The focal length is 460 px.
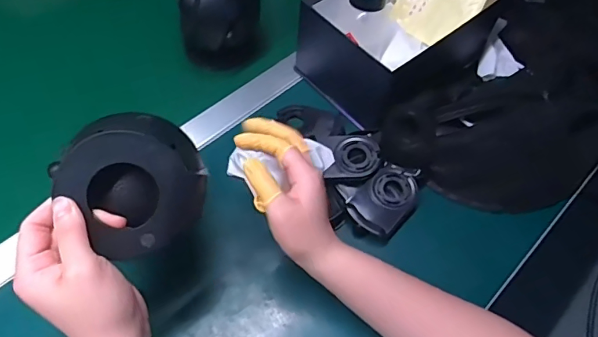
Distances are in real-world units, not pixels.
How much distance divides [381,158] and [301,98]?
15.6 cm

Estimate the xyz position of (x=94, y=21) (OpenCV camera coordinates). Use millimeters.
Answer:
(-354, -254, 796)

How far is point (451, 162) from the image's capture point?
51.8cm

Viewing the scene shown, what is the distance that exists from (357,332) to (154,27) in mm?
662

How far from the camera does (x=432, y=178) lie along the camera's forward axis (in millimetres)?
528

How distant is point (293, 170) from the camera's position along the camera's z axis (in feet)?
1.314

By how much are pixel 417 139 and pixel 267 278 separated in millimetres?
218

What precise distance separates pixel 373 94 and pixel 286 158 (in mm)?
166

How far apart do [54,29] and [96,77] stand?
103mm

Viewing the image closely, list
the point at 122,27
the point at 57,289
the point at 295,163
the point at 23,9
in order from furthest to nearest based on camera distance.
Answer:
the point at 122,27, the point at 23,9, the point at 295,163, the point at 57,289

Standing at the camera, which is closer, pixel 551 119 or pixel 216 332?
pixel 216 332

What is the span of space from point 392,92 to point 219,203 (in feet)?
0.733

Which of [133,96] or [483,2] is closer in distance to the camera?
[483,2]

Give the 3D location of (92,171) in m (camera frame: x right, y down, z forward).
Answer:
(-0.143, 0.002, 0.318)

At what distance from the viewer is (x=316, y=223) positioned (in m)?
0.397

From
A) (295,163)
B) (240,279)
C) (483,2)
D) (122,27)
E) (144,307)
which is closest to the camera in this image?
(144,307)

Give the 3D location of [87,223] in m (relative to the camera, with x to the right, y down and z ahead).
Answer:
(-0.147, 0.039, 0.321)

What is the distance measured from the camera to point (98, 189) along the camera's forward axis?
13.18 inches

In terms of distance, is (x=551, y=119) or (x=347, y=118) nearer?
(x=551, y=119)

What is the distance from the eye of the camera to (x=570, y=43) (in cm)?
61.0

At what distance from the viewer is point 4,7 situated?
0.724 metres

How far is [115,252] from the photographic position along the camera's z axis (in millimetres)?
329

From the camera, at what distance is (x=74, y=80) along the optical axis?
0.830 metres
